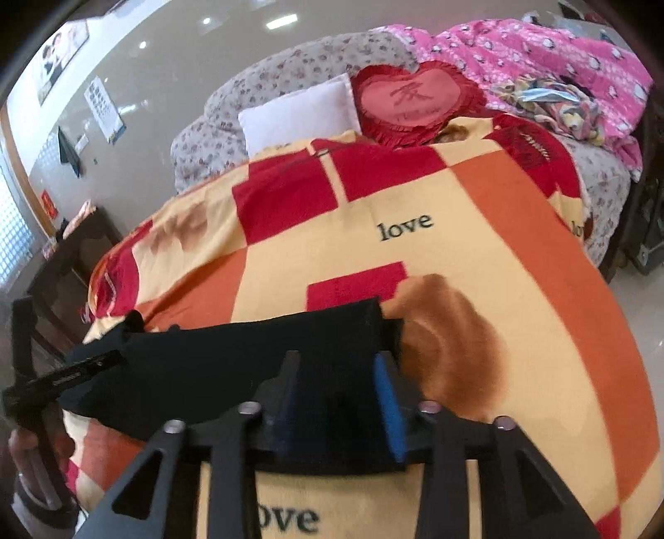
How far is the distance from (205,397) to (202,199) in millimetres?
410

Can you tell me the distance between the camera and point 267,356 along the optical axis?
16.2 centimetres

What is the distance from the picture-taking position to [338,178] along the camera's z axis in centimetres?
27.3

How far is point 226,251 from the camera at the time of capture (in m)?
0.307

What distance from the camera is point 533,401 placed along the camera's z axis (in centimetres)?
10.1

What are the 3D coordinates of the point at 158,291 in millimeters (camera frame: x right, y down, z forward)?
(-262, -4, 318)

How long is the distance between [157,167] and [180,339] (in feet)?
4.692

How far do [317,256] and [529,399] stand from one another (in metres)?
0.217

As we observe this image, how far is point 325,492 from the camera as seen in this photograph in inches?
4.35

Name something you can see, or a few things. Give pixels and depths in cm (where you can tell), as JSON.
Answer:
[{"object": "dark wooden table", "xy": [71, 265]}, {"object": "pants", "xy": [216, 373], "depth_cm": 16.5}]

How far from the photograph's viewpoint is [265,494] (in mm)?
116

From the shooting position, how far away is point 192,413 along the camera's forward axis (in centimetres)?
15.1

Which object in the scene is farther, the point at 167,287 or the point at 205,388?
the point at 167,287

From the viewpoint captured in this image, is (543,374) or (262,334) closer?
(543,374)

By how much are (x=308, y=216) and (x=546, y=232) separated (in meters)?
0.250

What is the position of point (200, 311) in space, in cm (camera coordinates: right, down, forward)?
(-14.9, 1.9, 25.9)

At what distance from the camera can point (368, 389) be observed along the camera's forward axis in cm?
12.6

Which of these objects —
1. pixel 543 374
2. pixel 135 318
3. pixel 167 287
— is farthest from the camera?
pixel 167 287
